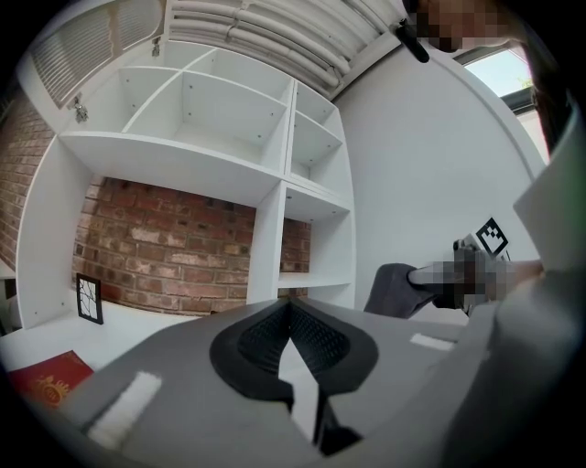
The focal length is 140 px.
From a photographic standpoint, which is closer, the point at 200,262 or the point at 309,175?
the point at 200,262

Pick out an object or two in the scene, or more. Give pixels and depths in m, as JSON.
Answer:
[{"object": "cloth", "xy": [396, 291], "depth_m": 0.195}]

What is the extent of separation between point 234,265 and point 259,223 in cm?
22.6

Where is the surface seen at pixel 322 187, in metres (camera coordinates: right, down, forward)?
(0.099, -0.139, 0.412)

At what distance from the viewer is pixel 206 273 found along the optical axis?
0.474 m

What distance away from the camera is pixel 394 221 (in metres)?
0.613

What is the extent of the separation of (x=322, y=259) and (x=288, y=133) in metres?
0.473

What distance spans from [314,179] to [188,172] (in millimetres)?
576

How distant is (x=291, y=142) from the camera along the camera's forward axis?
1.242 feet

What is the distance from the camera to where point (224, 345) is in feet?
0.150

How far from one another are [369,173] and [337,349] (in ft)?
3.180

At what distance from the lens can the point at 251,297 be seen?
1.356 ft

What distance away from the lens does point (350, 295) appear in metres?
0.401

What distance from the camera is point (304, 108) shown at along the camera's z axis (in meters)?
0.631

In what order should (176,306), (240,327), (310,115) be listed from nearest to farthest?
1. (240,327)
2. (176,306)
3. (310,115)

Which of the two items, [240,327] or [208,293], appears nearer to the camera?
[240,327]

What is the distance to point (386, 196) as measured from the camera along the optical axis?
0.662 meters

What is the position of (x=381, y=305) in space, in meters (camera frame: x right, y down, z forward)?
(0.155, 0.126, 0.196)
